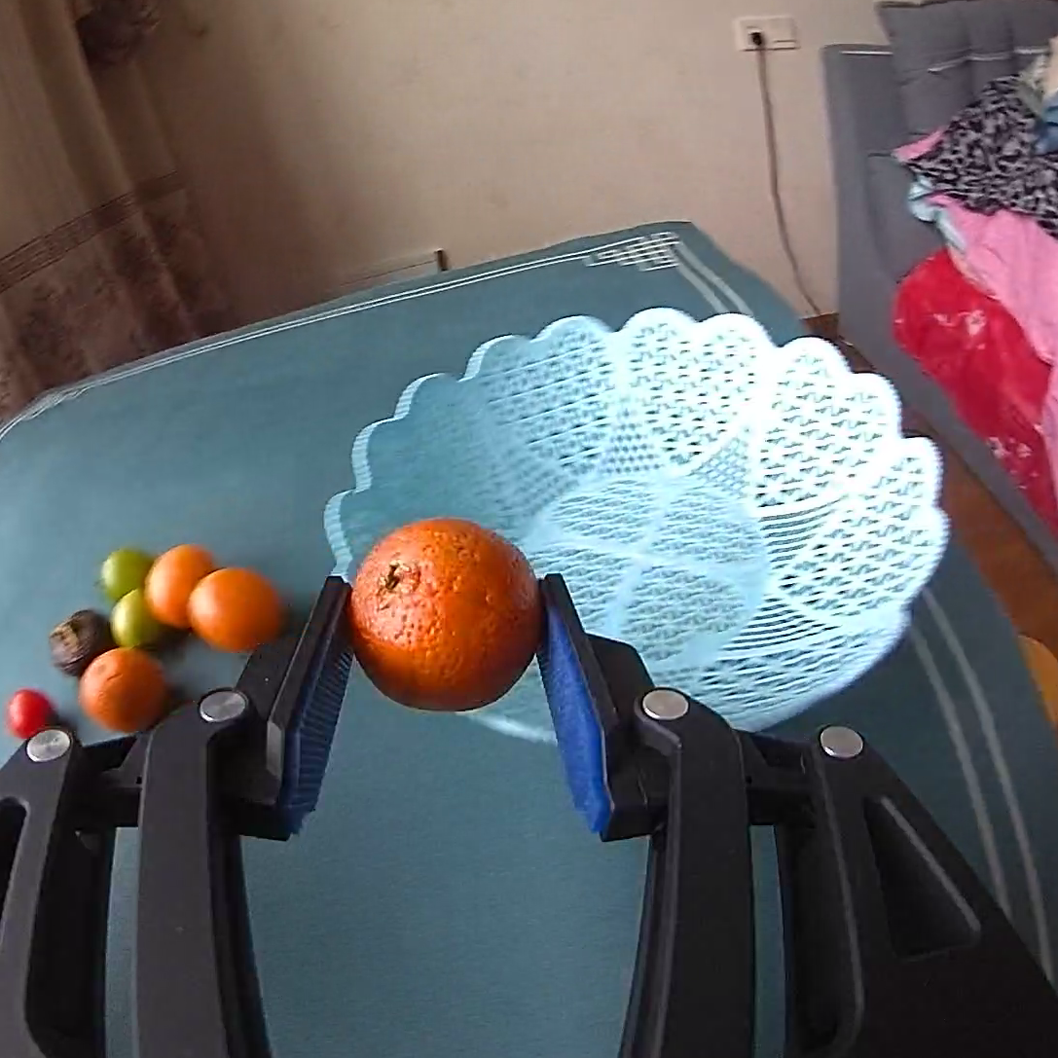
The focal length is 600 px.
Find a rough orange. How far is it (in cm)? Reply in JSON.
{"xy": [447, 602], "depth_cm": 10.2}
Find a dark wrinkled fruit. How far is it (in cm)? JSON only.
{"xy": [85, 633], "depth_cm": 25.6}
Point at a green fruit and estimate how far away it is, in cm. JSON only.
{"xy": [127, 567], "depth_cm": 27.8}
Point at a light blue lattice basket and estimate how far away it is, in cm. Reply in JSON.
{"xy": [728, 496], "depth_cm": 24.3}
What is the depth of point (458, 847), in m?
0.159
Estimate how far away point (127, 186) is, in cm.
103.1
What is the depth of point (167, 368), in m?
0.569
